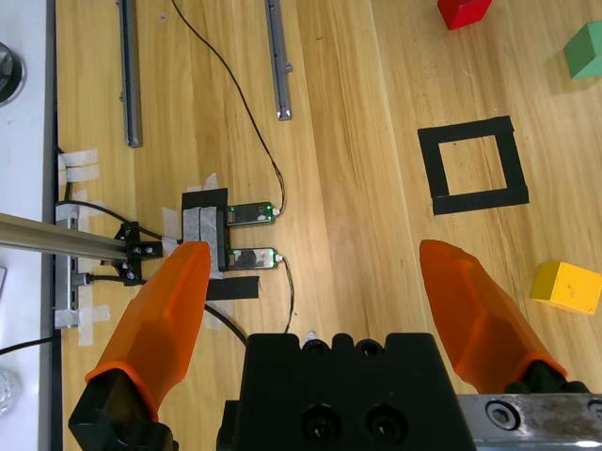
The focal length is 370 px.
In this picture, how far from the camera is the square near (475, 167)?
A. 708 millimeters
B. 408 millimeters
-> B
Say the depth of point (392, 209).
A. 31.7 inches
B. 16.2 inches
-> B
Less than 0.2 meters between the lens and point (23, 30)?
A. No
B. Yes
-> A
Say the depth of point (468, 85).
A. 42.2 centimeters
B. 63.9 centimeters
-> A
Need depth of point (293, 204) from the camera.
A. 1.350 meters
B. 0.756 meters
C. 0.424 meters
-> C
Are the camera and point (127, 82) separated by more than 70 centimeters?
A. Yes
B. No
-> B
